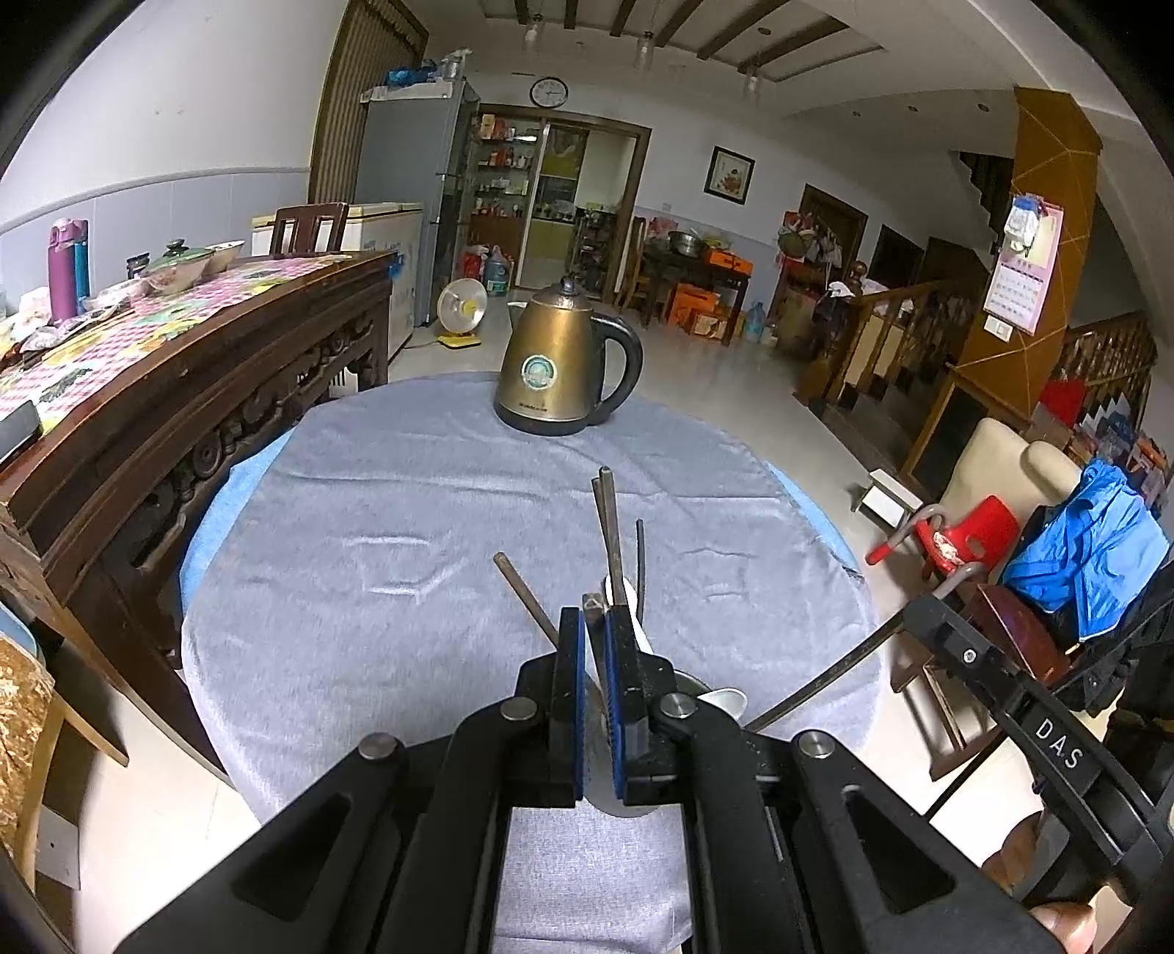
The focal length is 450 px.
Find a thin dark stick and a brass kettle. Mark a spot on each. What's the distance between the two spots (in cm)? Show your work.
Thin dark stick: pixel (890, 627), depth ≈ 15.4 cm
Brass kettle: pixel (556, 352), depth ≈ 62.3 cm
Difference across the image ≈ 32.0 cm
Depth difference = 62.3 − 15.4 = 46.9 cm
Straight-line distance = √(difference across the image² + depth difference²) = √(32.0² + 46.9²) = 56.8 cm
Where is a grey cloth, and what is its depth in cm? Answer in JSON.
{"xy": [352, 607], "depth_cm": 36.9}
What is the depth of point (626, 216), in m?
4.01
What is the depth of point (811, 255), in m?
4.17
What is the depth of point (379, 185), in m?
2.15
